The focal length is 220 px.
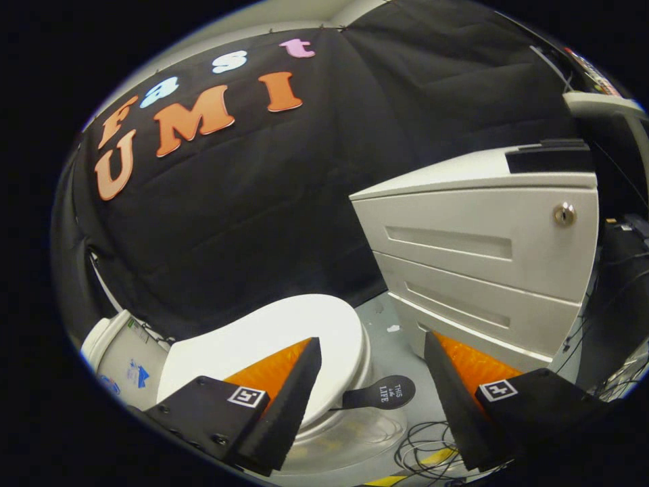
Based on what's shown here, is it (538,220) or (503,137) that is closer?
(538,220)

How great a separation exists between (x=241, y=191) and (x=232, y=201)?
0.073 meters

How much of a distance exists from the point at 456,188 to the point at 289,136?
1.019 metres

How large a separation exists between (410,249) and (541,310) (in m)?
0.232

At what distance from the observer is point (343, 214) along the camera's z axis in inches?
46.05

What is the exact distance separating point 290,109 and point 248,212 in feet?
2.123

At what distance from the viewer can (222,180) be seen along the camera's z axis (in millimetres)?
943

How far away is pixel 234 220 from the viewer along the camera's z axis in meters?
1.006

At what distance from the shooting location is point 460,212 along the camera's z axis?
0.694 feet

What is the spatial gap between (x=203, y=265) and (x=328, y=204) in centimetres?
74.4

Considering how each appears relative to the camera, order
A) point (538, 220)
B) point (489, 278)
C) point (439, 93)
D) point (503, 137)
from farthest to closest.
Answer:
1. point (439, 93)
2. point (503, 137)
3. point (489, 278)
4. point (538, 220)

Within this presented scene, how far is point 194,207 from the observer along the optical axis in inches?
36.58

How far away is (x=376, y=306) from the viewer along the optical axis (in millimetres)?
1135

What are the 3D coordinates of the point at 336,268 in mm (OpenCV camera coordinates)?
(64, 159, 1241)

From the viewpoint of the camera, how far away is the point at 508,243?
0.541ft

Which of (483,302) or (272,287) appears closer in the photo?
(483,302)

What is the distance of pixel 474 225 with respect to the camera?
0.654 ft

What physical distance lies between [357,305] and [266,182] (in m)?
0.997

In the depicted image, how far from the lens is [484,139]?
71.7 cm

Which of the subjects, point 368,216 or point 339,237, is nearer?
point 368,216

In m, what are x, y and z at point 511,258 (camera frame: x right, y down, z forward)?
(0.190, 0.016, 0.168)

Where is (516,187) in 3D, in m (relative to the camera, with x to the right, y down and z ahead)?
(0.162, -0.061, 0.133)

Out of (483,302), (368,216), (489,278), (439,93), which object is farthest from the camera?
(439,93)
